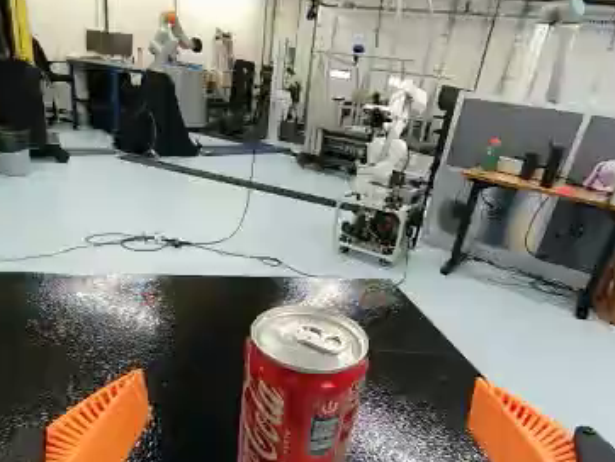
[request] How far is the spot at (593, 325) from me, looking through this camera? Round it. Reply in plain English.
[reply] Along the camera's viewing axis, the spot at (593, 325) is 244cm out.
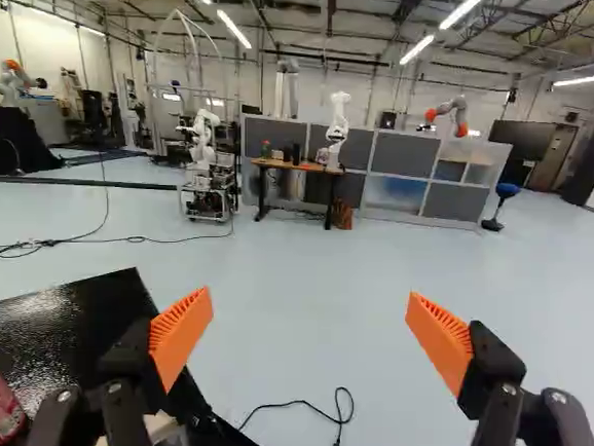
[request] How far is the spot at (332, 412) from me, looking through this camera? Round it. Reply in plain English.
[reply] Along the camera's viewing axis, the spot at (332, 412) is 104cm out.
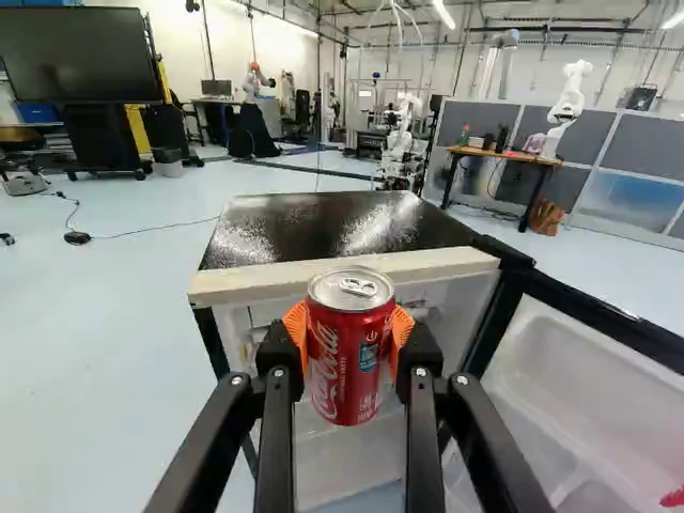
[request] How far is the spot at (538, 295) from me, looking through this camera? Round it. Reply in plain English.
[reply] Along the camera's viewing axis, the spot at (538, 295) is 36cm out.
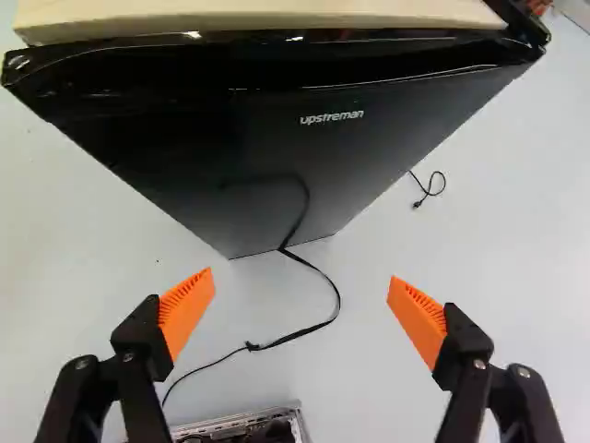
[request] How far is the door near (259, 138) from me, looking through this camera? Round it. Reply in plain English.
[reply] Along the camera's viewing axis, the door near (259, 138) is 25cm out.
